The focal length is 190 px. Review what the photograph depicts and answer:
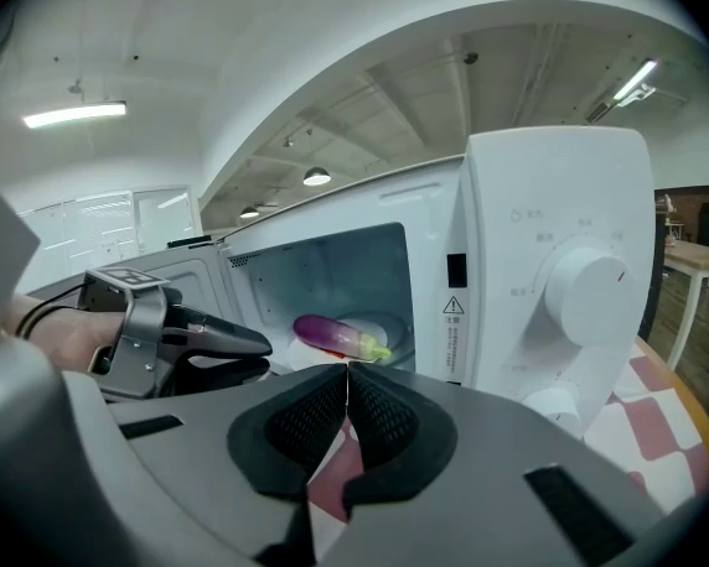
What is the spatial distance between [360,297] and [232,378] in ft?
1.135

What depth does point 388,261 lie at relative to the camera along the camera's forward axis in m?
0.403

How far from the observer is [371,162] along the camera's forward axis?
4.937m

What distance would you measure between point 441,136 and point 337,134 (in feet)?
9.336

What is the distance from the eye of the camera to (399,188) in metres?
0.117

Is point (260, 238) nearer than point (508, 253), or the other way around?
point (508, 253)

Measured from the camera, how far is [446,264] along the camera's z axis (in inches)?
4.62

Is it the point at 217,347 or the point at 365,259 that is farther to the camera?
the point at 365,259

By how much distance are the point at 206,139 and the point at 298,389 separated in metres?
3.258

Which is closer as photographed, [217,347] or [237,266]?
[217,347]

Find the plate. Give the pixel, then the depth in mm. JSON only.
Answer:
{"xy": [387, 322], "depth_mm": 355}

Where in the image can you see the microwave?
(552, 266)

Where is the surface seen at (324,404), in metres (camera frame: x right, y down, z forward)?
(-0.015, 0.060, 0.083)

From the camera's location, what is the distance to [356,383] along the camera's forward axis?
0.096 meters

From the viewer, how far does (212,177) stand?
1.891 m

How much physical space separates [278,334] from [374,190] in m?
0.343

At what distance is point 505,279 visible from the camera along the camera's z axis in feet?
0.242

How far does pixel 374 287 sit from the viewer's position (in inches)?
17.34

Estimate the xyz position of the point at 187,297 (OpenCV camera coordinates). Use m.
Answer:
(-0.259, 0.025, 0.231)
